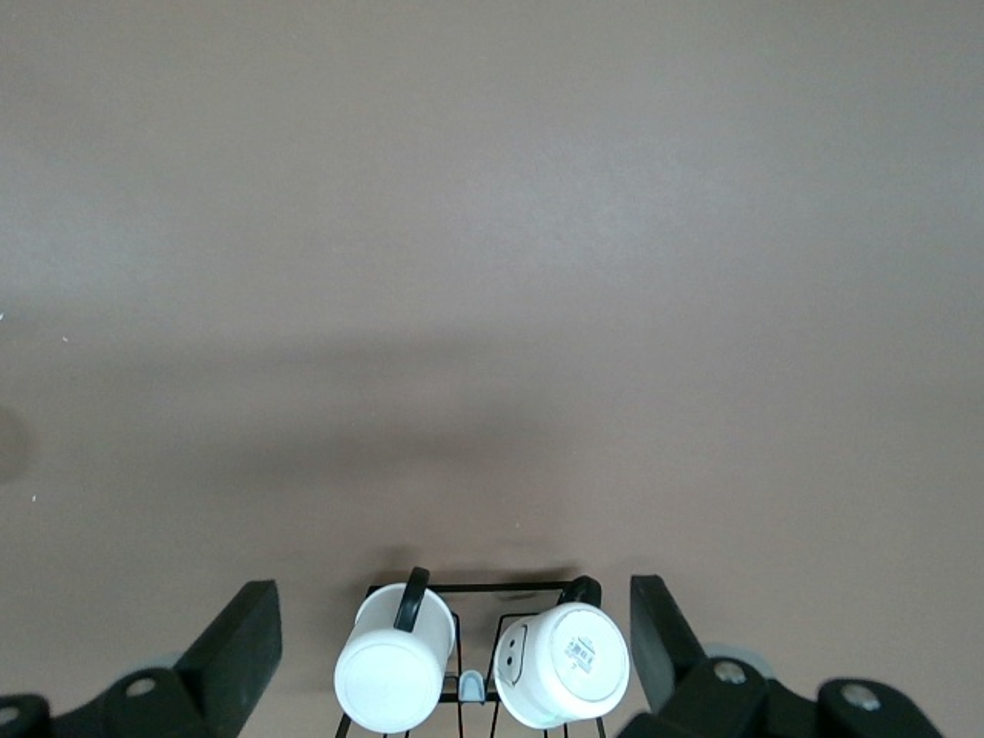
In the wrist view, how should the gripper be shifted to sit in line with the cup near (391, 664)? Left by 72 millimeters, then down by 216 millimeters
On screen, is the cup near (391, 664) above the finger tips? No
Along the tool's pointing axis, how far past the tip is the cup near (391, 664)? 297 millimeters
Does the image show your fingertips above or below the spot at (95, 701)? Above
